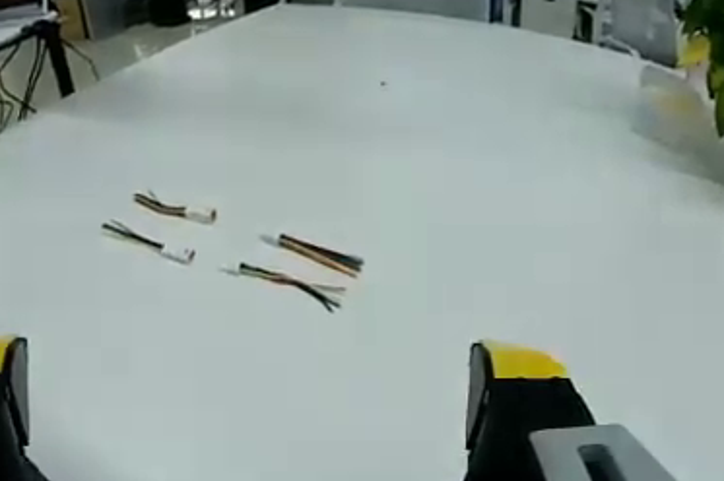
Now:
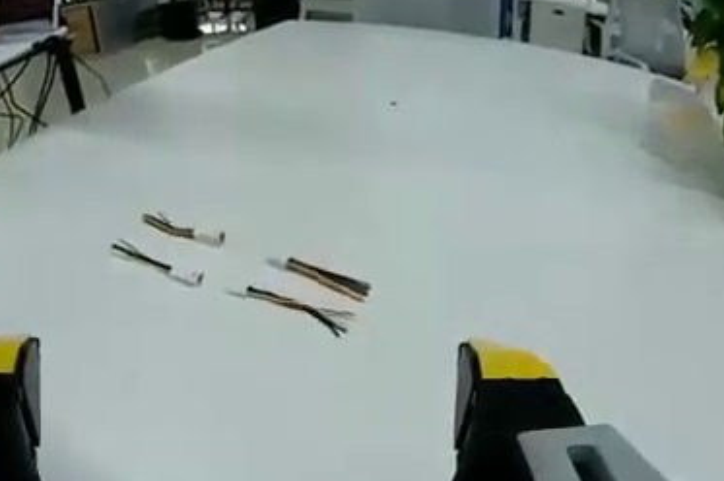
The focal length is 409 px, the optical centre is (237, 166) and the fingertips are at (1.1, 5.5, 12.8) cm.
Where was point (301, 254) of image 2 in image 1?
[294, 231]
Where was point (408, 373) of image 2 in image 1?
[403, 350]
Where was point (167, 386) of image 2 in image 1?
[160, 366]
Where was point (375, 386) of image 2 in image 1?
[370, 363]
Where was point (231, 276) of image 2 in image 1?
[224, 253]
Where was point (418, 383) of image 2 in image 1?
[414, 360]
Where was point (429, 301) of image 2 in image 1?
[423, 278]
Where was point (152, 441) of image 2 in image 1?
[146, 422]
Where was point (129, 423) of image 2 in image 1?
[122, 405]
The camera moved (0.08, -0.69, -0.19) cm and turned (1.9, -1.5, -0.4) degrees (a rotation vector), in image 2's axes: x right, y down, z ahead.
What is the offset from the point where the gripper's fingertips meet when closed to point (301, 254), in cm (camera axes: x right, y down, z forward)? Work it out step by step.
Match in image 1: (294, 231)
Lens distortion: small
Corrected for the turn = (294, 231) rotated by (-1.9, 1.5, 0.4) degrees = (305, 246)
Disparity in y = 246 − 254 = -8 px, too small to triangulate
Depth by eye ≈ 32.4 cm
Right of the camera ≈ 5.3 cm
Down from the camera ≈ 7.2 cm
Offset = (right, down, depth) − fingertips = (5.3, 7.2, 32.4) − (1.1, 5.5, 12.8) = (4.2, 1.7, 19.6) cm
Between the fingers? no
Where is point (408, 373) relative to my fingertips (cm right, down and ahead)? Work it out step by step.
Match in image 1: (403, 350)
Lens distortion: too large to triangulate
Depth by eye ≈ 21.4 cm
Right of the camera ≈ 10.6 cm
Down from the camera ≈ 12.9 cm
Offset = (right, down, depth) − fingertips = (10.6, 12.9, 21.4) − (1.1, 5.5, 12.8) = (9.5, 7.4, 8.6) cm
Between the fingers? no
